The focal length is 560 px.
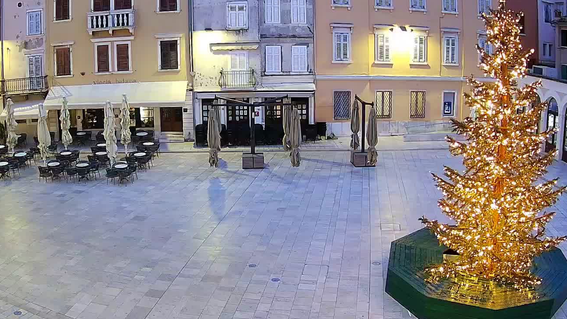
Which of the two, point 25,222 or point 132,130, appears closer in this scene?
point 25,222

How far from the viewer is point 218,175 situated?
21.9m

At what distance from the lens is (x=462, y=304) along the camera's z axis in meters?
10.3

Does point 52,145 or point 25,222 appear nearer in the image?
point 25,222

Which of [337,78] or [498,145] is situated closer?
[498,145]

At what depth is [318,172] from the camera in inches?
874

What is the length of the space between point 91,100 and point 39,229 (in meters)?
14.8

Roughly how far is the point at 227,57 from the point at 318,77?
198 inches

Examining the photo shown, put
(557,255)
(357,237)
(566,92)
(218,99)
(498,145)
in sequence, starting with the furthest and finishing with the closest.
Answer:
(218,99), (566,92), (357,237), (557,255), (498,145)

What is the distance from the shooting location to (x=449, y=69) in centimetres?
3233

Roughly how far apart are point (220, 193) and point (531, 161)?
35.5ft

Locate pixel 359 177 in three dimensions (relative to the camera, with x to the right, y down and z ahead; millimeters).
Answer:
(2843, 677, 21318)

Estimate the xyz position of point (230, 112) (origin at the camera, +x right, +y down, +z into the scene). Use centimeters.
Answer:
(-293, -256, 3027)

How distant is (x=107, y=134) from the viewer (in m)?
22.1

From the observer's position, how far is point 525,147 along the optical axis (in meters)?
10.7

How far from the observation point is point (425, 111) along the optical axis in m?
32.1

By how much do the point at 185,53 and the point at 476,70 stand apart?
55.7ft

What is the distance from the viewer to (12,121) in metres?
23.7

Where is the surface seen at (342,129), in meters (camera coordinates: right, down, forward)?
(3.22, -1.64, 30.72)

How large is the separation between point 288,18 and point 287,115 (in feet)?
29.6

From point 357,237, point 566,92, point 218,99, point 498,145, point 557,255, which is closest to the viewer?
point 498,145

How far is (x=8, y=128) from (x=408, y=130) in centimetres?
2068

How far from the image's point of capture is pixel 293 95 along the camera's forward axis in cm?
2990
